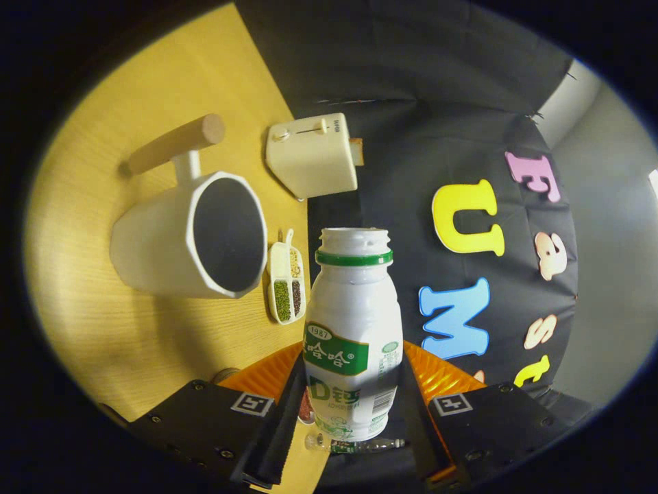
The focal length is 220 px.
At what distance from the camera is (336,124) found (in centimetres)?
46.2

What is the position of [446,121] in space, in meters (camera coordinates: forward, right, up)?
(0.866, 0.572, 0.754)

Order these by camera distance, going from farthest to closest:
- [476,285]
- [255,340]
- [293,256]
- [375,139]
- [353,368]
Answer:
1. [375,139]
2. [476,285]
3. [293,256]
4. [255,340]
5. [353,368]

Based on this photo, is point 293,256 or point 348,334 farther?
point 293,256

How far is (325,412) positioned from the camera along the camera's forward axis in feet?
0.352

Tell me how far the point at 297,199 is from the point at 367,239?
68.9 cm

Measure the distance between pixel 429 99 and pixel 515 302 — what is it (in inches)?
50.30

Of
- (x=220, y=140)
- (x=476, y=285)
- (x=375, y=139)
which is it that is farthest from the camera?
(x=375, y=139)

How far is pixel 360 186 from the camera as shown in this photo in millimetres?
842

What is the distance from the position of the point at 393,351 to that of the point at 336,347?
3.1cm

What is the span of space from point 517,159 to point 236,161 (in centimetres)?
128.0

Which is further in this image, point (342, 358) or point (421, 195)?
point (421, 195)

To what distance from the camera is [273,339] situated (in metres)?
0.390

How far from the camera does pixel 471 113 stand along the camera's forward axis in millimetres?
865

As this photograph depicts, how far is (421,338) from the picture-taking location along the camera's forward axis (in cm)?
72.2

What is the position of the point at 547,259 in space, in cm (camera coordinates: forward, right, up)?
(69.5, 104.0, -5.5)

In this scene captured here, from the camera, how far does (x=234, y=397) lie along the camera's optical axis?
0.066 metres

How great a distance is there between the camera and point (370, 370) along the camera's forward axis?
9.5cm

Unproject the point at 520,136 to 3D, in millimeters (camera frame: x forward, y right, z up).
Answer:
(803, 1106, 800)

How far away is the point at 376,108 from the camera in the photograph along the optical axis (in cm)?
91.8

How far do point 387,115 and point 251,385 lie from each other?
3.932 ft

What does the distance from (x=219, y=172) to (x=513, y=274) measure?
1.046m

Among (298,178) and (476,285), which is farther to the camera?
(476,285)
